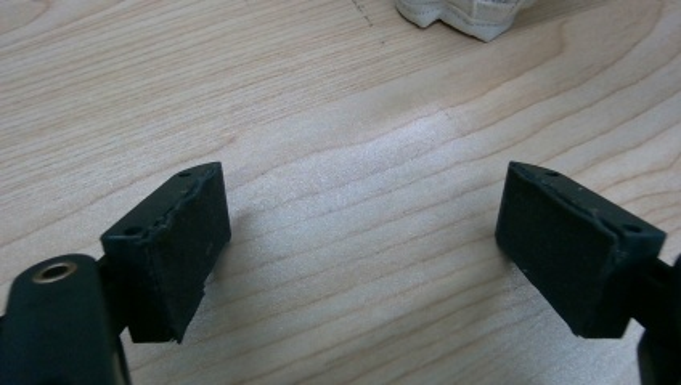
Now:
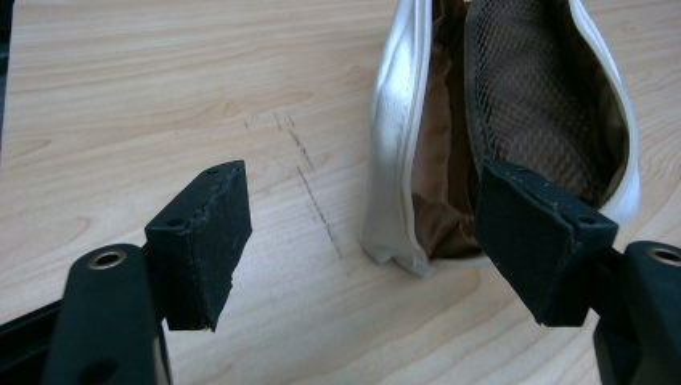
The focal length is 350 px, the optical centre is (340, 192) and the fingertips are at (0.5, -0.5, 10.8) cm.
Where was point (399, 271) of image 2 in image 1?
[451, 36]
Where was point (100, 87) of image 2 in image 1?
out of view
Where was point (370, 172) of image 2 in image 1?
out of view
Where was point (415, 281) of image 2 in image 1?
[474, 46]
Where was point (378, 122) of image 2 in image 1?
out of view
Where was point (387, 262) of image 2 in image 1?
[434, 25]
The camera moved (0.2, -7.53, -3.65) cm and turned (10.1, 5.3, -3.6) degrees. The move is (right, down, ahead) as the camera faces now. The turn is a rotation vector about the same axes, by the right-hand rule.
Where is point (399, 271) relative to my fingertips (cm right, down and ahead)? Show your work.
Match in image 1: (451, 36)
Lens distortion: small
Corrected for the turn = (451, 36) rotated by (-10.1, -5.3, 3.6) degrees = (418, 114)
Parallax in y = 114 − 271 = -157 px
Pixels from centre = 114 − 192 = -78 px
Depth = (focal length × move down − pixels from centre × move ahead) ÷ parallax = (350 × (-7.53) − (-78) × (-3.65)) ÷ (-157) = (-2635.5 − 284.7) ÷ (-157) = -2920.2 ÷ (-157) = 18.6 cm
Right of the camera = (x − centre x) × depth ÷ focal length = (399 − 340) × 18.6 ÷ 350 = 3.1 cm
Down from the camera = (y − centre y) × depth ÷ focal length = (271 − 192) × 18.6 ÷ 350 = 4.2 cm
From the fingertips = (right, down, depth) − fingertips = (3.1, 4.2, 18.6) − (0.5, -0.5, 10.8) = (2.6, 4.7, 7.8) cm
Would the fingertips close on that exact spot? no
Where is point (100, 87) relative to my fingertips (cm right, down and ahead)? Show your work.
Match in image 1: out of view, so can't triangulate
Depth ≈ 23.1 cm
Right of the camera ≈ -16.1 cm
Down from the camera ≈ -7.1 cm
From the fingertips = (right, down, depth) − fingertips = (-16.1, -7.1, 23.1) − (0.5, -0.5, 10.8) = (-16.6, -6.6, 12.3) cm
Would the fingertips close on that exact spot? no
